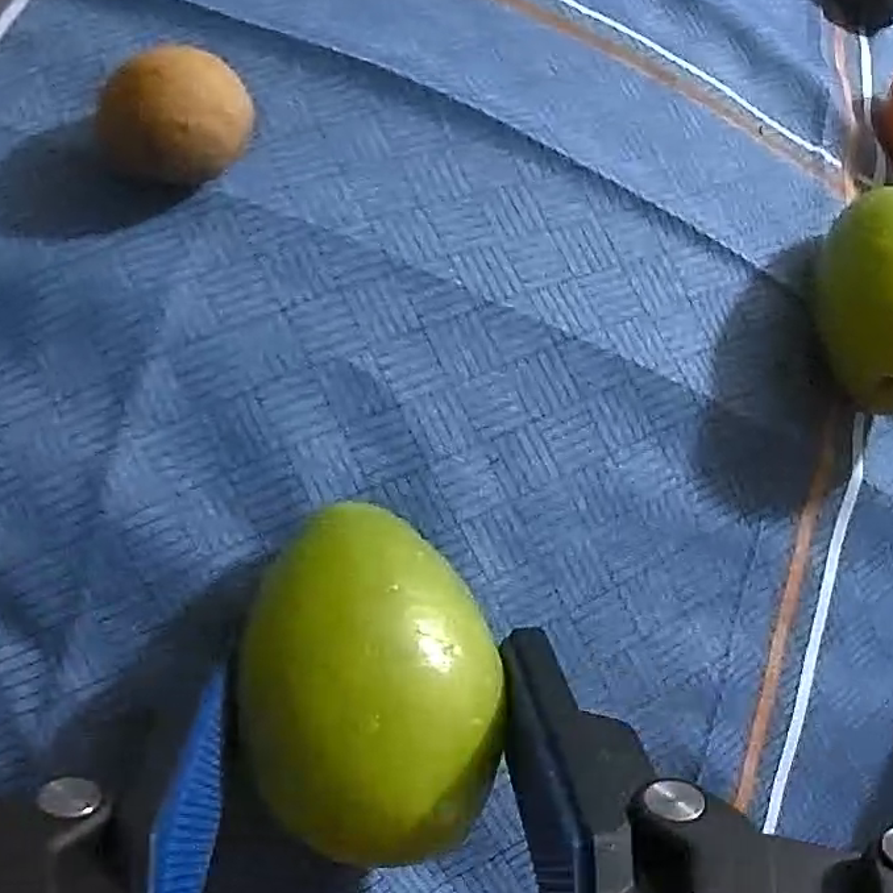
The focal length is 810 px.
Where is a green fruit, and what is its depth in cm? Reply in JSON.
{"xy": [372, 692], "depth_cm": 9.6}
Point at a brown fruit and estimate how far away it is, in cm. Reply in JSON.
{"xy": [174, 109], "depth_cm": 12.2}
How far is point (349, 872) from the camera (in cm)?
12.1
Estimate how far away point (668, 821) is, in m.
0.069
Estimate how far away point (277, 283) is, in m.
0.138
